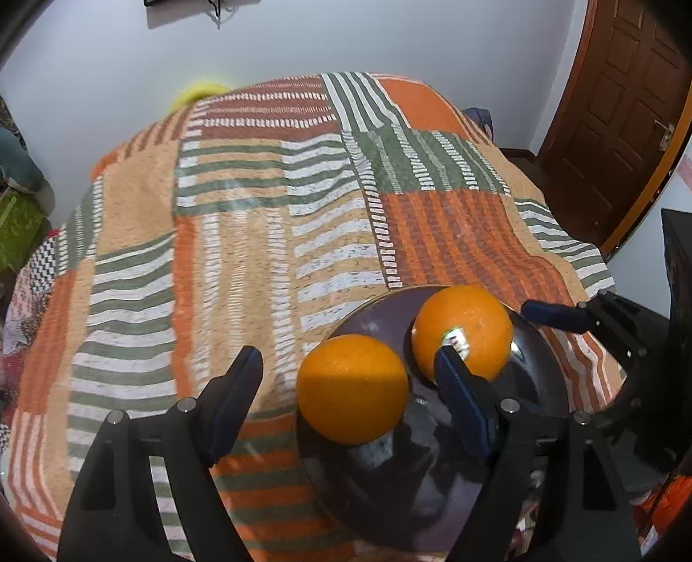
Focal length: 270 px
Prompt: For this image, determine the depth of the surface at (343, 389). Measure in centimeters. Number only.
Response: 12.8

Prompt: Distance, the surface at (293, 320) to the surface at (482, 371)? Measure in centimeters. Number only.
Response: 13.9

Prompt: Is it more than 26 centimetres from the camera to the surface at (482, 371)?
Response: no

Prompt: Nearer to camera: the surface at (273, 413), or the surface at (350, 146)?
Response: surface at (273, 413)

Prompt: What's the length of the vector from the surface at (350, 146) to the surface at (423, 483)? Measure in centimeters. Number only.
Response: 33.5

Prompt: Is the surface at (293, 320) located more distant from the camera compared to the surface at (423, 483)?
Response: yes

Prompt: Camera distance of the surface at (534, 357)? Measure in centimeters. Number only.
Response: 16.7

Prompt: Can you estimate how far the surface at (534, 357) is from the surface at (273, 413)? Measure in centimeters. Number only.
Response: 19.3

